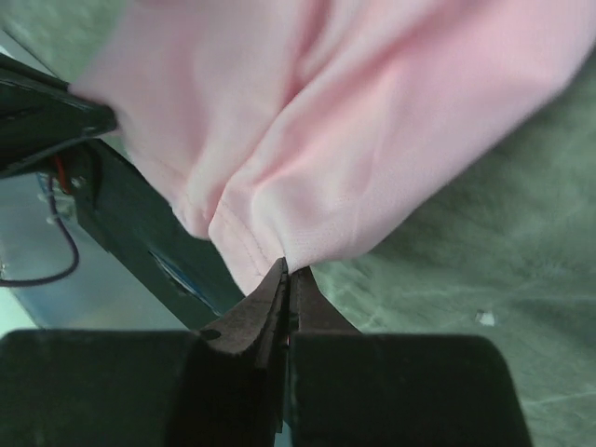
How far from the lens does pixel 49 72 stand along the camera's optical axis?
1.158ft

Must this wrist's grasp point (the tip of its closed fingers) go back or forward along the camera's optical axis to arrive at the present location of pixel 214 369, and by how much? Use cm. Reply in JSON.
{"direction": "back", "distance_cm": 10.7}

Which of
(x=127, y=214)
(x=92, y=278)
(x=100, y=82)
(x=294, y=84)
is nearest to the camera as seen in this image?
(x=294, y=84)

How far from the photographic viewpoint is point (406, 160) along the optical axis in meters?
0.15

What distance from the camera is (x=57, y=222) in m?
0.47

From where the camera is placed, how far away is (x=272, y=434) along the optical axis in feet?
0.26

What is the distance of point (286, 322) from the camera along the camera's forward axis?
8.9cm

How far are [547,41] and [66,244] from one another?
0.55 meters

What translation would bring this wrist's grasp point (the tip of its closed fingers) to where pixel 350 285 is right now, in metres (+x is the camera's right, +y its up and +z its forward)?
(0.032, -0.019, 0.069)

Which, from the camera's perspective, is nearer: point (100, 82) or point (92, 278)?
point (100, 82)

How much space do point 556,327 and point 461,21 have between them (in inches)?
5.15

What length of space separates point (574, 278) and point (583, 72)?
79mm

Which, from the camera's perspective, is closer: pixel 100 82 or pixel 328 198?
pixel 328 198

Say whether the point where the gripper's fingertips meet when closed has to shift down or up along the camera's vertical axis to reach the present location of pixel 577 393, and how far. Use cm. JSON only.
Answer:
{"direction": "down", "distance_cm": 5.8}

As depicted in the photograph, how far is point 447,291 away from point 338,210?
0.239 feet

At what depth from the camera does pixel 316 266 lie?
22.9cm

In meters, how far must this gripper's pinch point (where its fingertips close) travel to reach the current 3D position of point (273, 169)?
0.06

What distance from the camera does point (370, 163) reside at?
155mm

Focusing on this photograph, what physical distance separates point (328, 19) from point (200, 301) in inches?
9.79

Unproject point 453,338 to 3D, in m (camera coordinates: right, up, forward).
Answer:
(0.014, -0.011, 0.034)

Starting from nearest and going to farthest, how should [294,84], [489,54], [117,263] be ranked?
[489,54] → [294,84] → [117,263]

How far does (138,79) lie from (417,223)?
17.1 cm

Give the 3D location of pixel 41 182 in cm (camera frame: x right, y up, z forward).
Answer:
(-33.9, 5.0, 46.5)

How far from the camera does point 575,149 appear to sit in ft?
0.43

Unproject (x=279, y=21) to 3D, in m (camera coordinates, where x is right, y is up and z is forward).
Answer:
(-0.011, 0.088, 0.160)

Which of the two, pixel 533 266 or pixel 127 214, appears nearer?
pixel 533 266

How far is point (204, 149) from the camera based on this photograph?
204 millimetres
